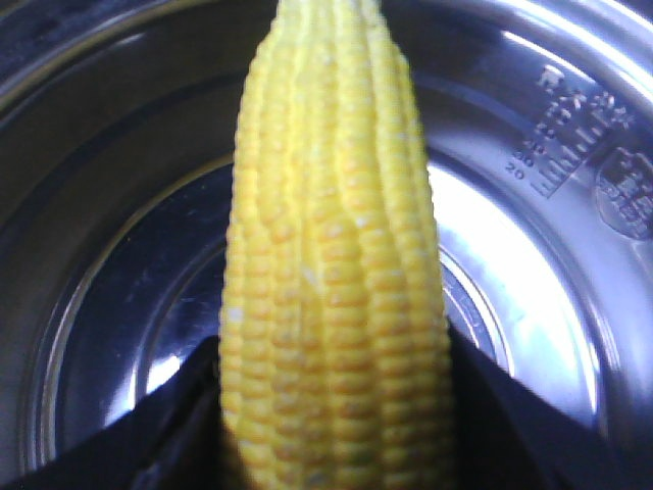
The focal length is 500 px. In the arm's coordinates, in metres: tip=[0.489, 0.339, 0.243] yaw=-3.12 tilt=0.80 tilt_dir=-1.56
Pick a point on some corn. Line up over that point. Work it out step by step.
Corn: pixel (332, 276)
Spot straight below the gripper: (336, 371)
Offset right in the picture ≈ -0.001 m
Offset up in the picture ≈ 0.009 m
Picture right, in the arm's axes = (cos(yaw), sin(yaw)) = (cos(-3.12), sin(-3.12)) = (-1.000, -0.022)
Picture up, in the arm's axes = (-sin(yaw), cos(yaw)) = (0.022, -1.000)
Move = offset right * picture right + offset up * picture up = -0.001 * (-1.000, -0.022) + 0.009 * (0.022, -1.000) = (0.001, -0.009) m
Target = tip + move = (0.489, 0.339) + (0.001, -0.009) = (0.490, 0.330) m
Length of the move = sqrt(0.001^2 + (-0.009)^2) = 0.009 m
Lined up to begin with (within 0.02 m)? 0.009 < 0.02, so yes
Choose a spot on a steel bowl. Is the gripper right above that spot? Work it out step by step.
Steel bowl: pixel (540, 265)
Spot straight below the gripper: (336, 371)
Offset right in the picture ≈ 0.071 m
Offset up in the picture ≈ 0.040 m
Picture right, in the arm's axes = (cos(yaw), sin(yaw)) = (cos(-3.12), sin(-3.12)) = (-1.000, -0.022)
Picture up, in the arm's axes = (-sin(yaw), cos(yaw)) = (0.022, -1.000)
Move = offset right * picture right + offset up * picture up = 0.071 * (-1.000, -0.022) + 0.040 * (0.022, -1.000) = (-0.070, -0.042) m
Target = tip + move = (0.489, 0.339) + (-0.070, -0.042) = (0.419, 0.297) m
Length of the move = sqrt((-0.070)^2 + (-0.042)^2) = 0.082 m
Lined up (within 0.02 m)? 0.082 >= 0.02, so no
